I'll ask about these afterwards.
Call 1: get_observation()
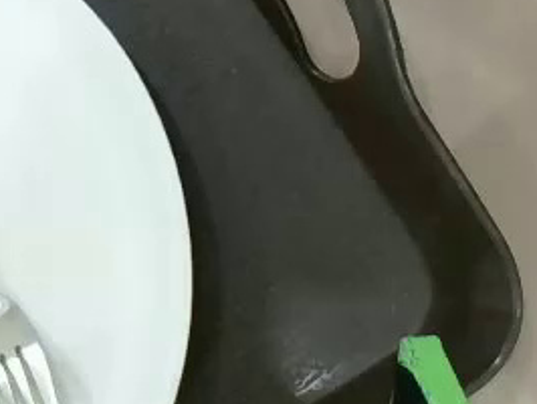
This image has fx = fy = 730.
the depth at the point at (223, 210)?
24.1 cm or so.

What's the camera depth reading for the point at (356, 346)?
The camera is 23.8 cm from the point at (356, 346).

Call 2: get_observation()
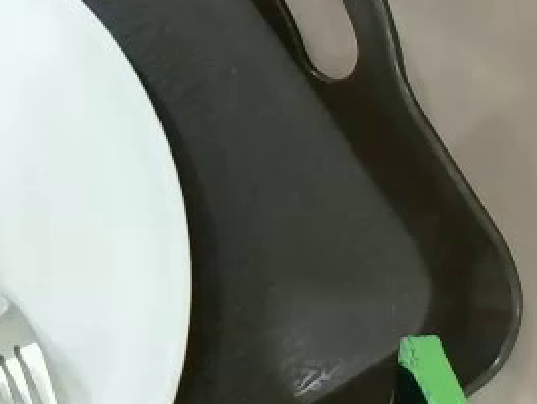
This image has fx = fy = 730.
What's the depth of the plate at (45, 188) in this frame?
The camera is 22.2 cm from the plate at (45, 188).

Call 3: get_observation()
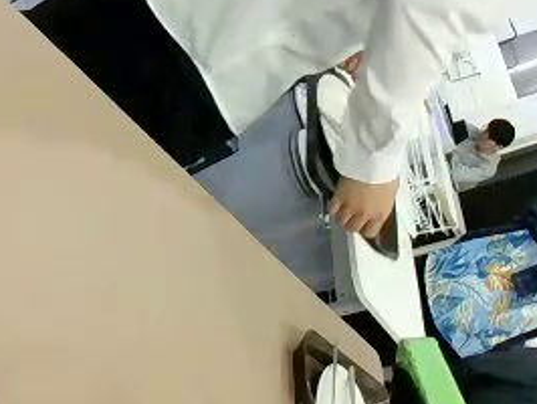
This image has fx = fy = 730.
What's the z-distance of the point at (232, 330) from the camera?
It's roughly 80.8 cm from the lens.

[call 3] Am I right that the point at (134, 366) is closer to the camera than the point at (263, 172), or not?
Yes

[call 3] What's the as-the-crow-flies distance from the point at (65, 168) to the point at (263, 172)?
Looks like 294.1 cm.

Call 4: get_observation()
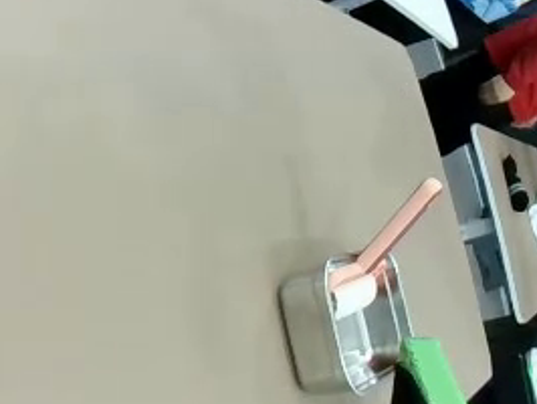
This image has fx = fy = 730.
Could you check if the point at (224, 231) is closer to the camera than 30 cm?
No

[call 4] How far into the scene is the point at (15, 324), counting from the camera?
It's about 40.5 cm away.

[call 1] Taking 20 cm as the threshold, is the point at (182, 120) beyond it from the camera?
Yes

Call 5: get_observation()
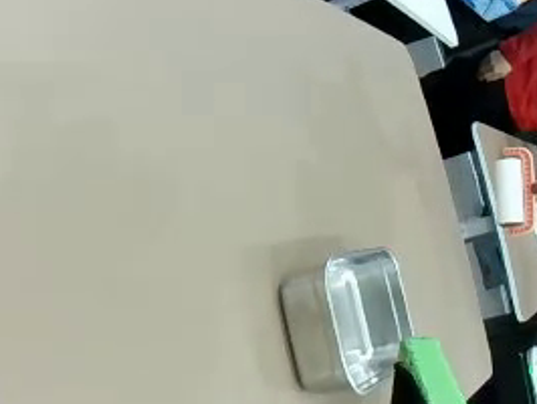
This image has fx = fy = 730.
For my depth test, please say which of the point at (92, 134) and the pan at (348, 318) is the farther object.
The farther one is the pan at (348, 318).

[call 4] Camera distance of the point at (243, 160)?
That's 67.8 cm.

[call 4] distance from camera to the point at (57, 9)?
Approximately 50.6 cm.

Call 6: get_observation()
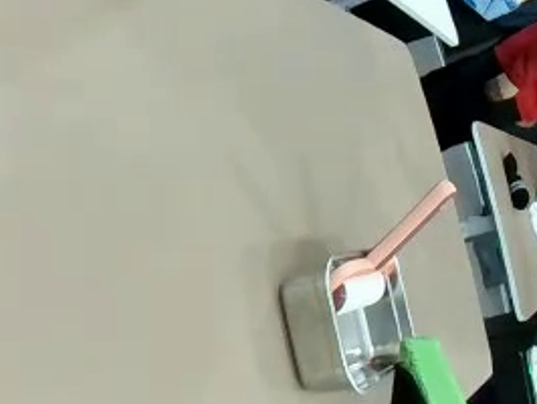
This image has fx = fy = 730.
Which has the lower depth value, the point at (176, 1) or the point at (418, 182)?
The point at (176, 1) is nearer.

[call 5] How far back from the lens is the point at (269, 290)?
The point at (269, 290) sits about 65.7 cm away.

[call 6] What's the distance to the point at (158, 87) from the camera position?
Its depth is about 58.9 cm.

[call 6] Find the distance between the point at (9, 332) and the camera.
39.9 cm from the camera.

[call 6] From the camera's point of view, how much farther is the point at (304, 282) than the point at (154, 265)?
12.1 cm.

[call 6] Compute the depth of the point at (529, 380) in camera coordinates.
I'd say 202.1 cm.

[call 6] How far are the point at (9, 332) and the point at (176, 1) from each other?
The distance is about 36.4 cm.

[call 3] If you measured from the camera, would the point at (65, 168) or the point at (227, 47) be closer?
That would be the point at (65, 168).

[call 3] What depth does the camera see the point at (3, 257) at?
49.3 cm, roughly.

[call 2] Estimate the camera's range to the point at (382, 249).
The camera is 24.0 cm from the point at (382, 249).

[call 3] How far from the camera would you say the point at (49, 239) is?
Its depth is about 54.9 cm.

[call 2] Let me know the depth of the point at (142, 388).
Roughly 21.8 cm from the viewpoint.

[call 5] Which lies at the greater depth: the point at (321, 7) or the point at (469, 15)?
The point at (469, 15) sits farther back.

